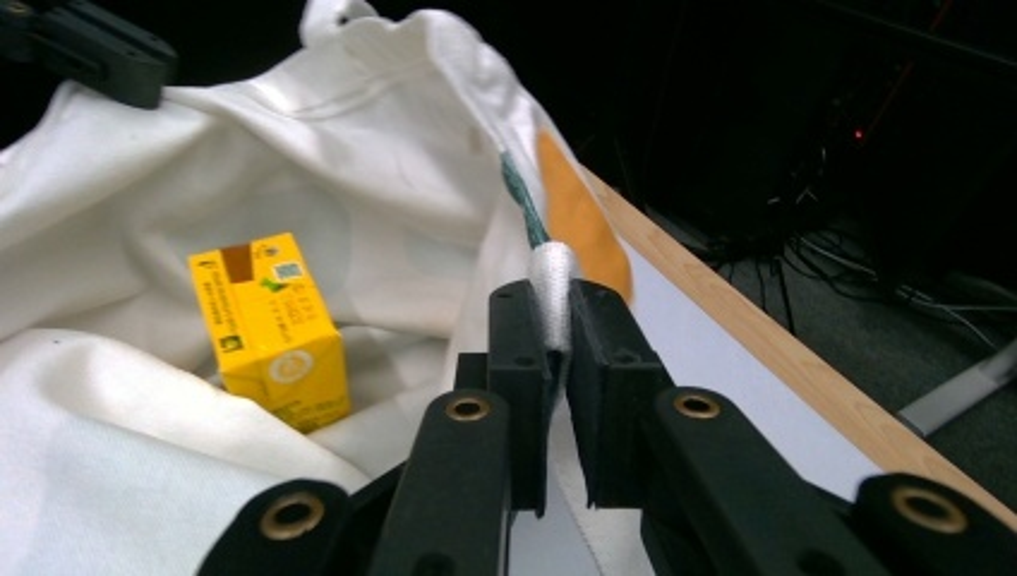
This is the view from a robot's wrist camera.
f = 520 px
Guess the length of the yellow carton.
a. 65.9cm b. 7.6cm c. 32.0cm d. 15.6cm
b
